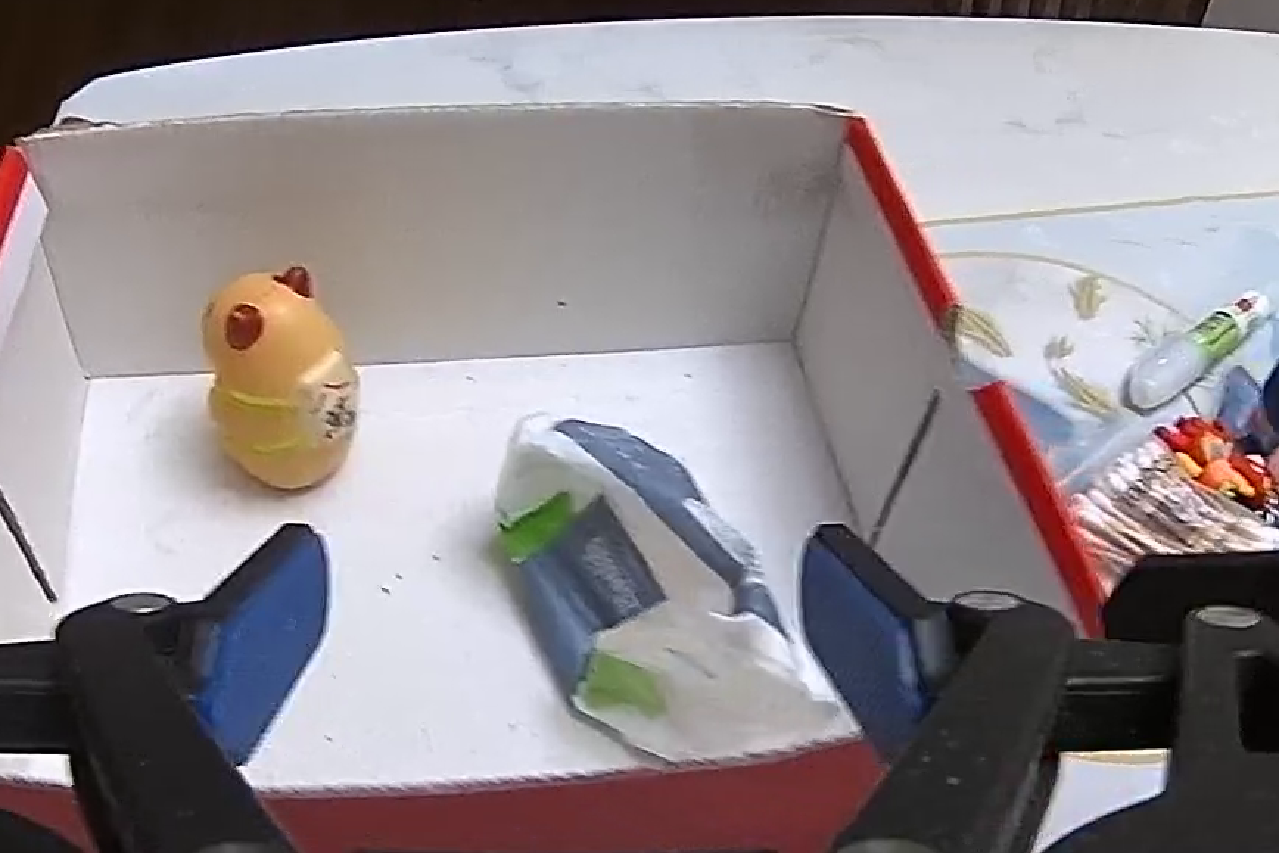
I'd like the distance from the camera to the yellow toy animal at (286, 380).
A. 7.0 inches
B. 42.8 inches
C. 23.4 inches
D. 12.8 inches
D
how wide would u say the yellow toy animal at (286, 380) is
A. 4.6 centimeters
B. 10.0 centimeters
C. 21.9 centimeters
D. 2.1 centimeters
A
